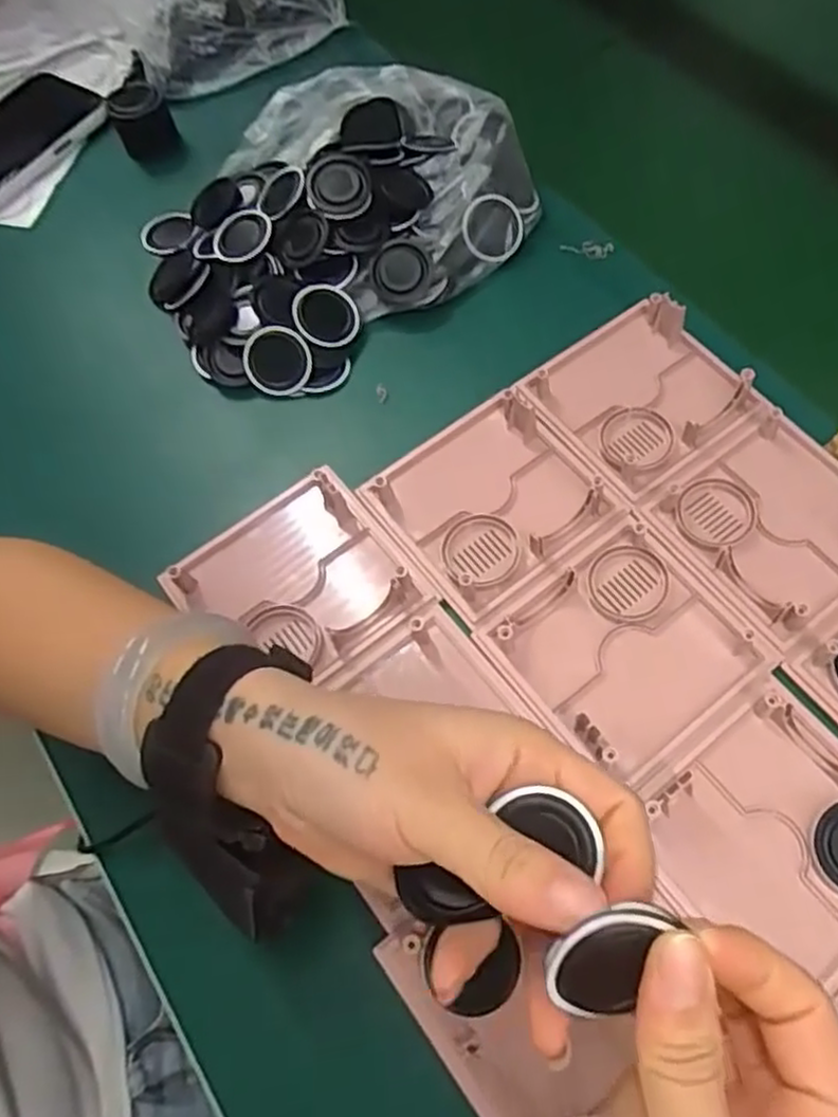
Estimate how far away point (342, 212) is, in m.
0.475
